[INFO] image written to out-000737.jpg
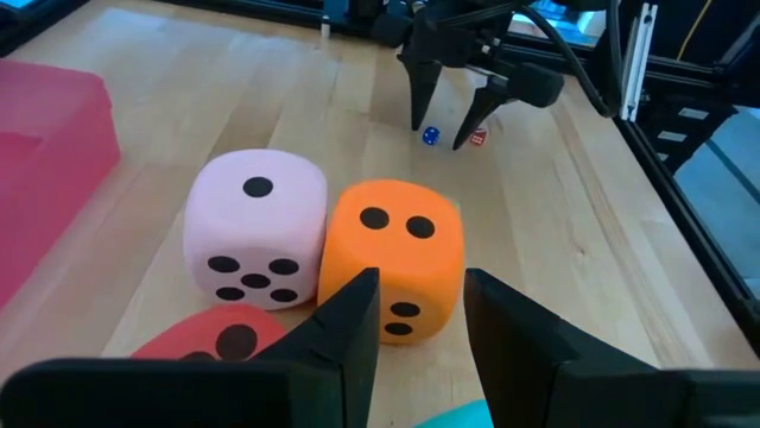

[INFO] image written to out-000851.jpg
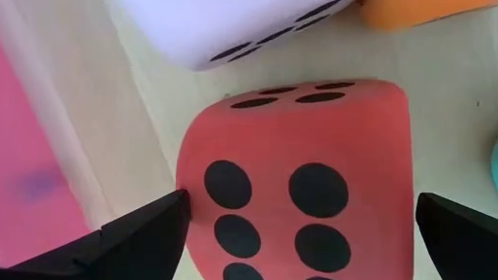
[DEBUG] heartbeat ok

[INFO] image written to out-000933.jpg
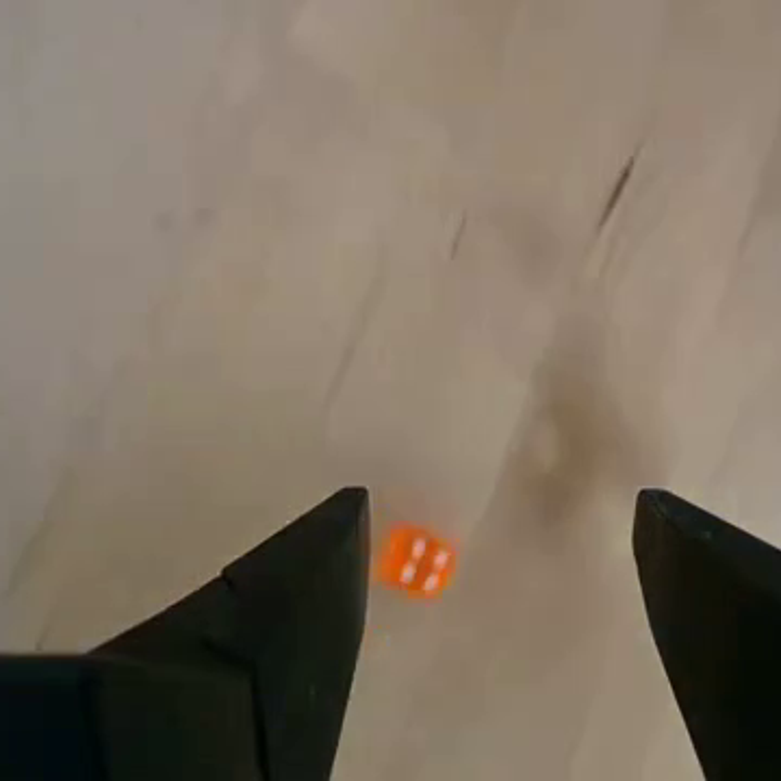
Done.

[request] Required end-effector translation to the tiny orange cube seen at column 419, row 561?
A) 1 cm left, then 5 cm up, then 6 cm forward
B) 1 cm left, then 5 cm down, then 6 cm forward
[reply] B)
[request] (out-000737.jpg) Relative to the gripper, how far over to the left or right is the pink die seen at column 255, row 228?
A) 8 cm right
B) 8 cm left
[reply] B)
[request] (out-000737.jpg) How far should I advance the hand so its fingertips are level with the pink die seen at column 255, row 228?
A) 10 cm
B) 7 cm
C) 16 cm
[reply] A)
